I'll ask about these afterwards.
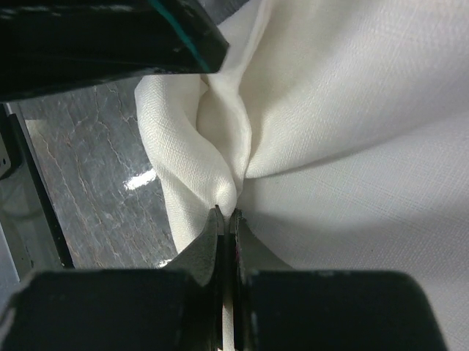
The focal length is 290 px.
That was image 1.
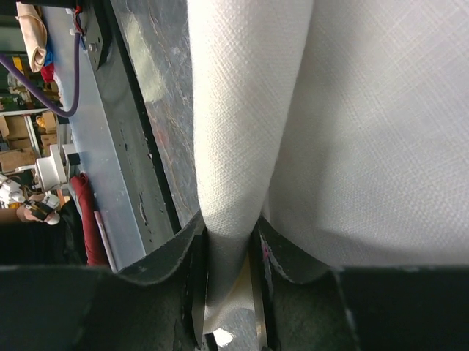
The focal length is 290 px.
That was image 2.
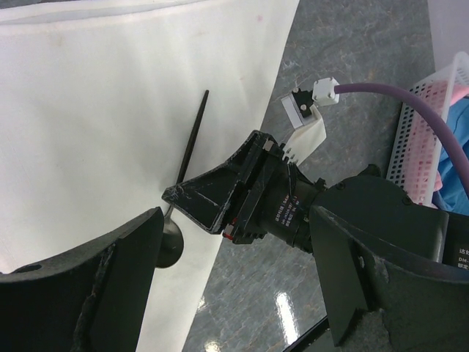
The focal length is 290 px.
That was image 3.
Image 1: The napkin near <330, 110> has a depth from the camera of 114mm.
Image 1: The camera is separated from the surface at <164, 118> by 135mm.
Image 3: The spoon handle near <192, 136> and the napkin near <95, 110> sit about 104mm from each other.
